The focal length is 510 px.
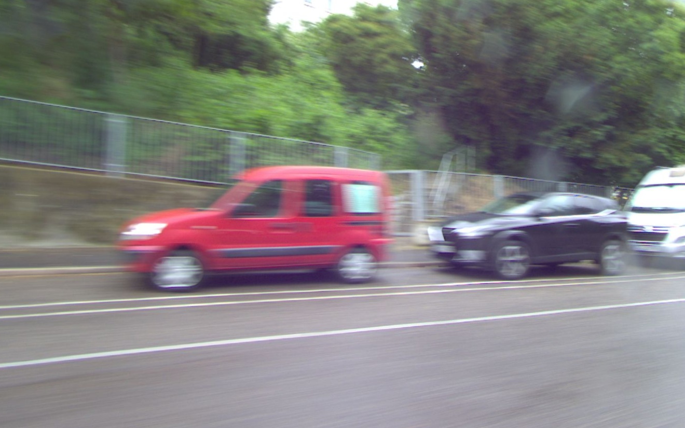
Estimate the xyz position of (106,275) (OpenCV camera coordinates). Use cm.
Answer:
(-342, 85, 786)

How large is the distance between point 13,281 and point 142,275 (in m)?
1.57

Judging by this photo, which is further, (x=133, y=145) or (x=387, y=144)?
(x=387, y=144)

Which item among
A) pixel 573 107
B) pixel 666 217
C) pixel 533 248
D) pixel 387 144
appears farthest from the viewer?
pixel 387 144

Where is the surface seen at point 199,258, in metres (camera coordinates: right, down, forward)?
(-1.98, 0.59, 7.38)

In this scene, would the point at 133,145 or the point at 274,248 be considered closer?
the point at 274,248

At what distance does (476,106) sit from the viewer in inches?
650

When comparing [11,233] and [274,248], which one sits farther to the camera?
[11,233]

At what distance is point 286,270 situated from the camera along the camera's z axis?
828 centimetres

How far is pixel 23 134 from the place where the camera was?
10788 mm

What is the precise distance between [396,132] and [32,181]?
9.72 meters

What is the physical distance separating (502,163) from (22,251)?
46.5 ft

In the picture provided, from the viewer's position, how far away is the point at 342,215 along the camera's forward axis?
7948 millimetres

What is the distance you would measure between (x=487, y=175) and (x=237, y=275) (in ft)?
34.8

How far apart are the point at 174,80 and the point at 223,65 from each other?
5.84 m

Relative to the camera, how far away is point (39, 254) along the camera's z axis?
8.70 metres

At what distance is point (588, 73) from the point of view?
1418 centimetres

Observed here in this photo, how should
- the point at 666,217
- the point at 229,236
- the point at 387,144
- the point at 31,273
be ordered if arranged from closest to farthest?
the point at 229,236 → the point at 31,273 → the point at 666,217 → the point at 387,144

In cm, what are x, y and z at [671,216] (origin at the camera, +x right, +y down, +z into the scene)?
(763, 5, 1124)

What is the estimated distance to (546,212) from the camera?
921 centimetres

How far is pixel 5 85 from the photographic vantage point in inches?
423

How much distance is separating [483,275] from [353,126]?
736 centimetres

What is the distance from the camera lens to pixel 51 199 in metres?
9.93
